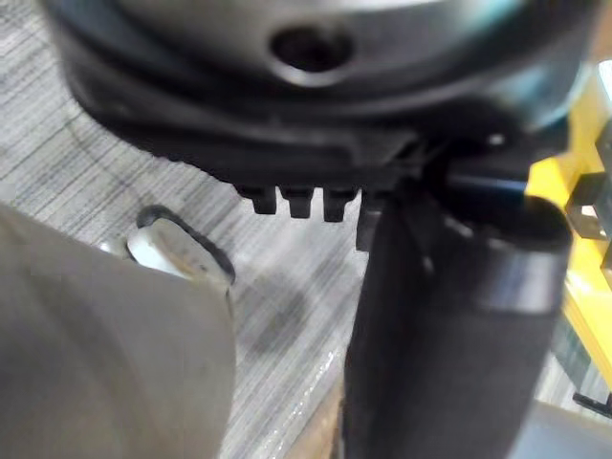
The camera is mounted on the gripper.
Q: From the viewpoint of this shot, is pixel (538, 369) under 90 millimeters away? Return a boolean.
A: true
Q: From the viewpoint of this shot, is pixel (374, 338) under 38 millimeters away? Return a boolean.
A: false
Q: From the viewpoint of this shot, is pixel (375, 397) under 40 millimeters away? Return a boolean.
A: false
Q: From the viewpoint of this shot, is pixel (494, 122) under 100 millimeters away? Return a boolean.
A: true
